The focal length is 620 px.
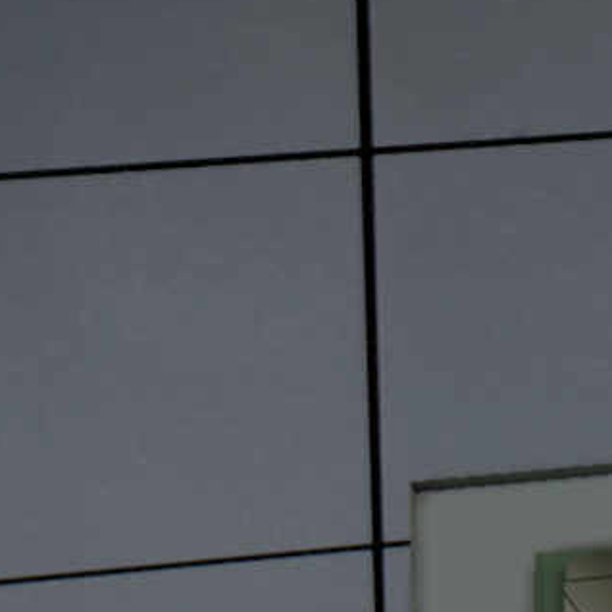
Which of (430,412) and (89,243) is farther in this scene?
(430,412)

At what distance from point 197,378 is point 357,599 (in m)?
0.36

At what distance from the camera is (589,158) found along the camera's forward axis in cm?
71

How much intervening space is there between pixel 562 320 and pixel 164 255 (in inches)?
18.6

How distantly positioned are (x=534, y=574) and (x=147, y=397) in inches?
21.6

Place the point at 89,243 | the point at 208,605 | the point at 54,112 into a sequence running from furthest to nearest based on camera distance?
the point at 208,605
the point at 89,243
the point at 54,112

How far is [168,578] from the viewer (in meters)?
0.79

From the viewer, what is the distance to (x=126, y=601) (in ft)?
2.59

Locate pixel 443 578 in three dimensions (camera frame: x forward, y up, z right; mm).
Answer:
(812, -330, 165)

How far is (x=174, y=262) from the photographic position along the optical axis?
67 cm

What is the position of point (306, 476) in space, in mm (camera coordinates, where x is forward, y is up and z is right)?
(773, -203, -2)

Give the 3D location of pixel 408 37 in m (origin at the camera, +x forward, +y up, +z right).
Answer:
(0.64, 0.29, 0.11)

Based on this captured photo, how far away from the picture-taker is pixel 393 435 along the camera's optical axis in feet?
2.54

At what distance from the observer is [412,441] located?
78 cm

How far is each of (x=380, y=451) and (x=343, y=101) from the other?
416 mm

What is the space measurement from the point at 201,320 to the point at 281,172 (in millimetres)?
190

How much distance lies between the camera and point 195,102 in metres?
0.63

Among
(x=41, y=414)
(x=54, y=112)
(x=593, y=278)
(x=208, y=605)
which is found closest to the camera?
(x=54, y=112)

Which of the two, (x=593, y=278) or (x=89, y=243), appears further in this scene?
(x=593, y=278)

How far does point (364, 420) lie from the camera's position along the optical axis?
0.76 metres

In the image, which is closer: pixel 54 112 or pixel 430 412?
pixel 54 112

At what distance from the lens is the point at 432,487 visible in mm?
780

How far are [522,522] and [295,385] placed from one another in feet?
1.08
